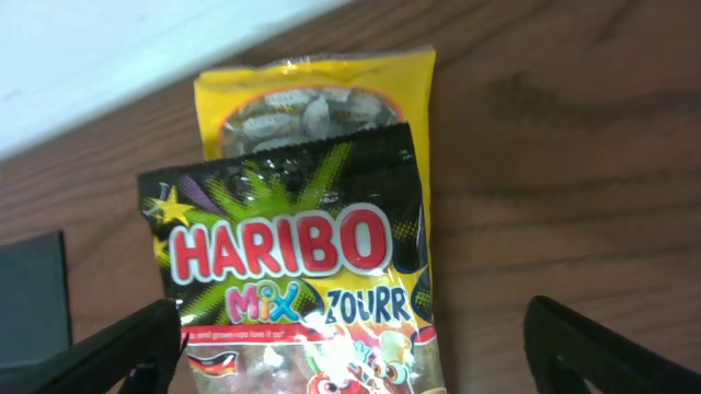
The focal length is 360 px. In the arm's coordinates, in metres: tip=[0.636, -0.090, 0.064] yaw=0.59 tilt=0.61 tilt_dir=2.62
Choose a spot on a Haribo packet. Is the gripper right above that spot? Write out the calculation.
Haribo packet: at (290, 247)
Where the gripper would land: (372, 304)
Error right in the picture ≈ -0.028 m
Error up in the picture ≈ 0.020 m
Picture right, in the arm's axes = (cos(yaw), sin(yaw)) = (cos(0.59), sin(0.59)) = (0.831, 0.556)
Picture up, in the arm's axes = (-sin(yaw), cos(yaw)) = (-0.556, 0.831)
Move = error right × picture right + error up × picture up = -0.028 × (0.831, 0.556) + 0.020 × (-0.556, 0.831) = (-0.034, 0.001) m
Goal = tip + move = (0.636, -0.090) + (-0.034, 0.001) = (0.602, -0.089) m
Distance to move = √((-0.034)² + 0.001²) = 0.034 m
Lined up (within 0.02 m)? 0.034 ≥ 0.02, so no
